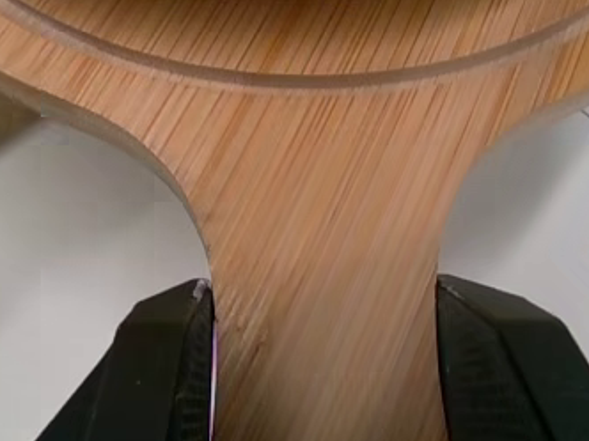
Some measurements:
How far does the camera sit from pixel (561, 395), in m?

~0.067 m

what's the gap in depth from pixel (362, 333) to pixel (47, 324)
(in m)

~0.094 m

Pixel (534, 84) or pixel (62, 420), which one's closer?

pixel (62, 420)

